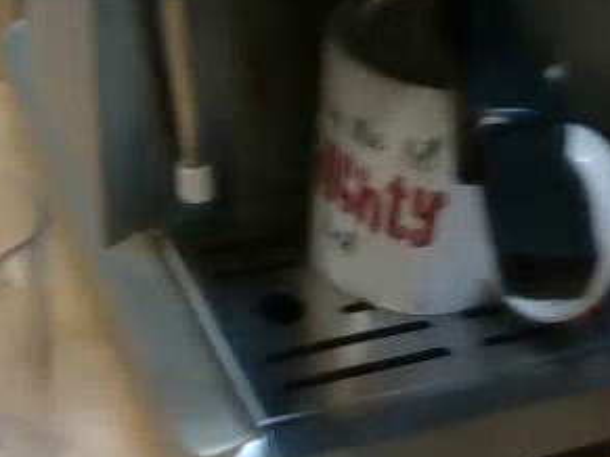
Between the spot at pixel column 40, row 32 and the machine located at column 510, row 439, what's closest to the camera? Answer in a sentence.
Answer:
That would be the machine located at column 510, row 439.
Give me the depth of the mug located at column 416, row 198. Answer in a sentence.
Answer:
The depth is 16.9 inches.
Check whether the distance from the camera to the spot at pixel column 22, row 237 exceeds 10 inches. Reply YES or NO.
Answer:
YES
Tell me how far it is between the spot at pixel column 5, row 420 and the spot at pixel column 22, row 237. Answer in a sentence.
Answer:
I get 2.6 inches.
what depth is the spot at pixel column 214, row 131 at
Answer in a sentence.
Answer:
I'd estimate 18.4 inches.
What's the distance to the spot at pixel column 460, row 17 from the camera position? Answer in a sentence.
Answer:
It's roughly 13.7 inches from the lens.
